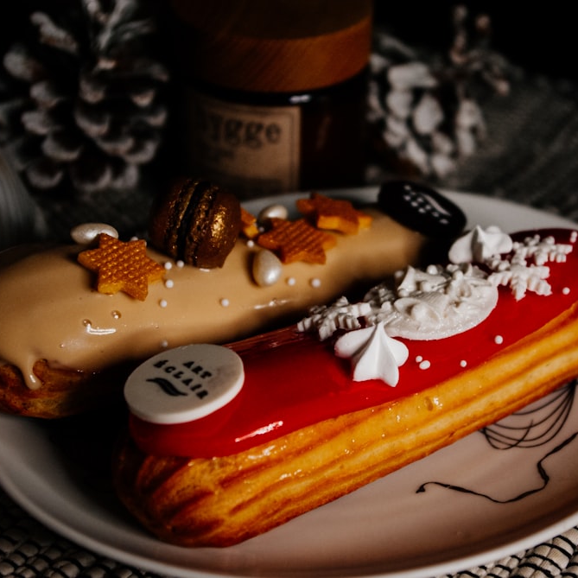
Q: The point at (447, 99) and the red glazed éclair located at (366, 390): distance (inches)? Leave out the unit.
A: 8.0
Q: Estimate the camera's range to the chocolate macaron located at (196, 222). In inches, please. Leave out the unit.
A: 14.0
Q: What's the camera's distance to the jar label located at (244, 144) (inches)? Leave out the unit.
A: 17.1
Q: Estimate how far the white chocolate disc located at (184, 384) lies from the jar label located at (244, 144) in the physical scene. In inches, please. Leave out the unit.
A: 5.4
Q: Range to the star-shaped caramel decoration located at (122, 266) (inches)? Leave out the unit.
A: 14.0
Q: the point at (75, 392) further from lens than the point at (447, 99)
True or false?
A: false
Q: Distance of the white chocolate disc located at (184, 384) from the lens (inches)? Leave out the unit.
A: 12.5
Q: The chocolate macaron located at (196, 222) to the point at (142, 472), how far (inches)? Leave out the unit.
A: 3.0
